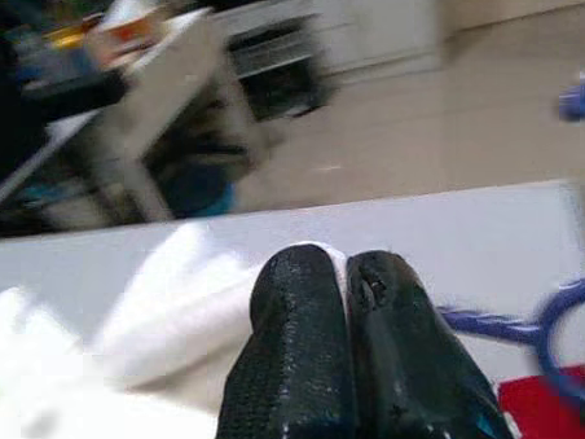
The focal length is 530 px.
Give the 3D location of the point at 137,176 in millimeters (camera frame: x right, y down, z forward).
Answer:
(-316, -87, 1085)

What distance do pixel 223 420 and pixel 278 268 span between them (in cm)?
2.7

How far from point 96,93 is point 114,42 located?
0.981 ft

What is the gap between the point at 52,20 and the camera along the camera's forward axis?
1.049 metres

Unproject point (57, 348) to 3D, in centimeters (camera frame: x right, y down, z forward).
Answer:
(-19.9, 11.0, 44.4)

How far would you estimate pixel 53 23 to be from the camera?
3.411ft

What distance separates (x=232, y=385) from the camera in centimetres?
6.2

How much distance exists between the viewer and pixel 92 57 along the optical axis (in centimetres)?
104.6

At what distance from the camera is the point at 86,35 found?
3.478 ft

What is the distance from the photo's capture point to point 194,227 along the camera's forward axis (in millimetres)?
541

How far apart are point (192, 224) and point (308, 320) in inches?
19.28

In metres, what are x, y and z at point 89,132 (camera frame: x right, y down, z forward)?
(-0.389, -0.166, 1.017)

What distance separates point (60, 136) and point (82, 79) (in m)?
0.127

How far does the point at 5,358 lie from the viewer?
45.7 cm

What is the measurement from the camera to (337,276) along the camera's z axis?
8.4 cm

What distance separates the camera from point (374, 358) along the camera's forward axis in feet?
0.212
